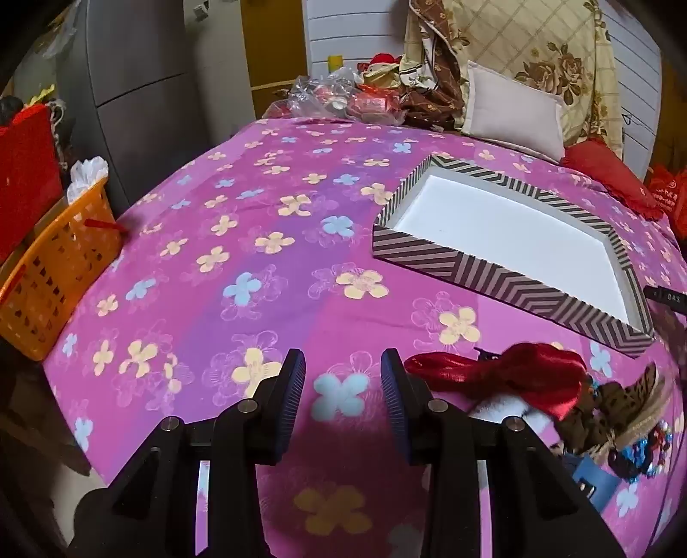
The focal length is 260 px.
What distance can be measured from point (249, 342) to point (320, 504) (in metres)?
0.131

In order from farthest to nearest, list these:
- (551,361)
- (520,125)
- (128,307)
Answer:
(520,125) → (128,307) → (551,361)

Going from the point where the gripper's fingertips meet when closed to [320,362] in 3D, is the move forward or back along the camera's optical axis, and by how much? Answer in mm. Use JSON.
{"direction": "forward", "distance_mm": 53}

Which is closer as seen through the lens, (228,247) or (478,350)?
(478,350)

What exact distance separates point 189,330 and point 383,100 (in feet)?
2.909

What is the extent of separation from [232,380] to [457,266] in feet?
0.660

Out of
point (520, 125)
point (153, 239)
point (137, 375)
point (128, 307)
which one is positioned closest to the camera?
point (137, 375)

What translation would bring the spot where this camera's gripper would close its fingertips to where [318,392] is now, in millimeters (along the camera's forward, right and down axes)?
(38, -17, 35)

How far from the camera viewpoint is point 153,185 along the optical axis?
887 millimetres

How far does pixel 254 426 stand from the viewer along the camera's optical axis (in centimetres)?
7.1

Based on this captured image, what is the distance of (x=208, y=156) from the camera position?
0.515 metres

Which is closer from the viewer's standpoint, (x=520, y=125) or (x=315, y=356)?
(x=315, y=356)

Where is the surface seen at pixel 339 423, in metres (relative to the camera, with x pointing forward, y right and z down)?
(0.153, -0.003, 0.086)

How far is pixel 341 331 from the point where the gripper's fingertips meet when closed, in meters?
0.070

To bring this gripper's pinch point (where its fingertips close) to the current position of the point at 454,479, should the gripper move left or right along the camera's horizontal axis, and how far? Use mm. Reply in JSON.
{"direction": "right", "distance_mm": 27}

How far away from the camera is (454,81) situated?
67.7cm

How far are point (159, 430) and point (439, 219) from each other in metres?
0.316

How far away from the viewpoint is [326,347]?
7.57 inches

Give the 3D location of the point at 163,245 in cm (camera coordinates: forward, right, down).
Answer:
(29.9, -24.8, -6.0)

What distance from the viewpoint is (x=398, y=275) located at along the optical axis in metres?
0.238

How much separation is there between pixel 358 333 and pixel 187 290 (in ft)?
0.591

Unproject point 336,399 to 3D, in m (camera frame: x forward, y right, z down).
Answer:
(0.164, -0.005, 0.074)

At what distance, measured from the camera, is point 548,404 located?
0.308 feet

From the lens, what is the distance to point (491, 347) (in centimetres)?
18.1

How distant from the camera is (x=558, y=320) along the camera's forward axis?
181 millimetres

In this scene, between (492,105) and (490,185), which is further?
(492,105)

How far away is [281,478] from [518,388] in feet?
0.472
